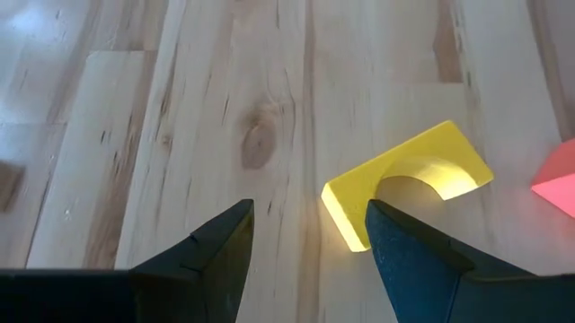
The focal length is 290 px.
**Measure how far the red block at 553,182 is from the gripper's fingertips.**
The fingertips are 11 cm from the red block at 553,182.

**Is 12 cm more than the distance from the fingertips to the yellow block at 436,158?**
Yes

